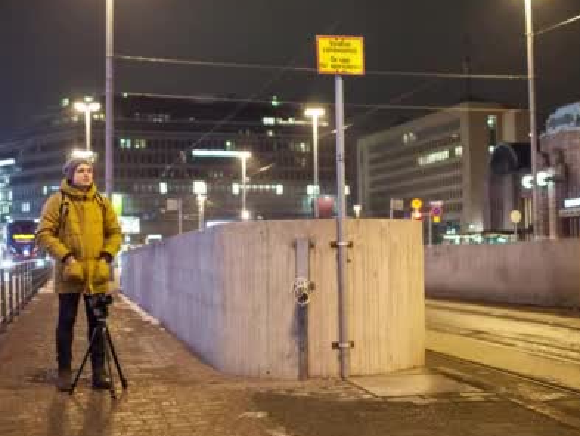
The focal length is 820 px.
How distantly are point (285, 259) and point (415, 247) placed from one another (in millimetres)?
1499

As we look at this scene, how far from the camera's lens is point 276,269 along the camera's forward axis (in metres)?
8.25

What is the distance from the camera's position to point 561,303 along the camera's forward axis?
778 inches

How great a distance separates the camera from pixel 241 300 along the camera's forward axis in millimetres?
8362

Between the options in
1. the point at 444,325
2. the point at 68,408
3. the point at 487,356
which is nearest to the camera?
the point at 68,408

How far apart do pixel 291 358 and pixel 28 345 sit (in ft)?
15.8

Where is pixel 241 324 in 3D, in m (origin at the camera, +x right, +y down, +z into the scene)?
(-0.50, 1.09, 8.35)

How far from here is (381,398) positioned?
7.25m

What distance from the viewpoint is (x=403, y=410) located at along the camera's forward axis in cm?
678

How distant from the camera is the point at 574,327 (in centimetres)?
1476

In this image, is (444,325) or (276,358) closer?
(276,358)

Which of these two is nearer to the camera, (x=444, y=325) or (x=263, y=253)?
(x=263, y=253)

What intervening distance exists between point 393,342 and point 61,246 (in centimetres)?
359

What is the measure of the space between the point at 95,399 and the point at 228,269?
197 cm

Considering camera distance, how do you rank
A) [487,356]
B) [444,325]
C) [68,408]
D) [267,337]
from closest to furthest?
[68,408] → [267,337] → [487,356] → [444,325]

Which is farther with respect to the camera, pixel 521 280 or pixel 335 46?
pixel 521 280

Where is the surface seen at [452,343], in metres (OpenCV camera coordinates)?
(2.42, 1.87, 12.27)

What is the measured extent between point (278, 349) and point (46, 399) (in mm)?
2318

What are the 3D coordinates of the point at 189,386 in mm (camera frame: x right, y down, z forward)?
(-972, 1629, 7895)

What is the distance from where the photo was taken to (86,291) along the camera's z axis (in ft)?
24.3

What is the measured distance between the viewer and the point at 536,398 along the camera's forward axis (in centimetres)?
753

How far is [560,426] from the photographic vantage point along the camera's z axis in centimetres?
629

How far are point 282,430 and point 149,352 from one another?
4.88m
